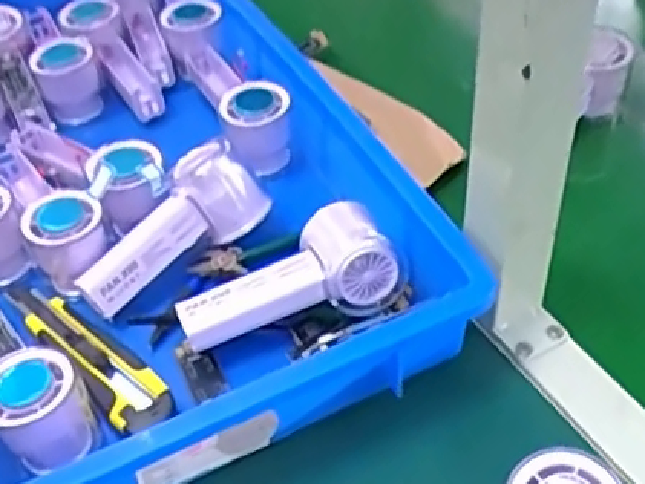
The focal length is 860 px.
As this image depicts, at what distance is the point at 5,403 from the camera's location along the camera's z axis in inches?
19.17

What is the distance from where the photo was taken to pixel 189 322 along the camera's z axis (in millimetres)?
550

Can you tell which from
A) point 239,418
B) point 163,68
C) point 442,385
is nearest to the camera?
point 239,418

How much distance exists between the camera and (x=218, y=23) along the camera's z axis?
78.3 cm

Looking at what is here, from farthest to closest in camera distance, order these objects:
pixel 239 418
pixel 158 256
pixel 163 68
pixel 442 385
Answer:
pixel 163 68 > pixel 158 256 > pixel 442 385 > pixel 239 418

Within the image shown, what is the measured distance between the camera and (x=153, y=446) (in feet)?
1.467

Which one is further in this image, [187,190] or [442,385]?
[187,190]

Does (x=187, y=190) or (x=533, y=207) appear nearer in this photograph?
(x=533, y=207)

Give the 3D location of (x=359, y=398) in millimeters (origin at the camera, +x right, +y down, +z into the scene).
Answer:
(23, 97, 534)

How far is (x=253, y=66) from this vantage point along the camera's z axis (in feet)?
2.488

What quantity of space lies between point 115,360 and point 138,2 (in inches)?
16.15

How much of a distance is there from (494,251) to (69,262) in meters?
0.296

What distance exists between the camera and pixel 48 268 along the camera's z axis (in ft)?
2.063

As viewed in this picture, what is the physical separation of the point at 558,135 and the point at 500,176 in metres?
0.040

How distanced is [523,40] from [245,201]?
263mm

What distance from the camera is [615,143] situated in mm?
764

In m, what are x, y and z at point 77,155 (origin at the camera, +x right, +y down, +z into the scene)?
(-0.195, -0.069, 0.683)

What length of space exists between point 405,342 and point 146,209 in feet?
0.786

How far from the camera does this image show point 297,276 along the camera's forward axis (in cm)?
55.1

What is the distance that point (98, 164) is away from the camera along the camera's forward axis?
62.2 centimetres

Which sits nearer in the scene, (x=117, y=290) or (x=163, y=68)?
(x=117, y=290)

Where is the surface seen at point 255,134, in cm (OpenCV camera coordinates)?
(-5.3, -8.5, 67.4)

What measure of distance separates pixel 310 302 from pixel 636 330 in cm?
30.2
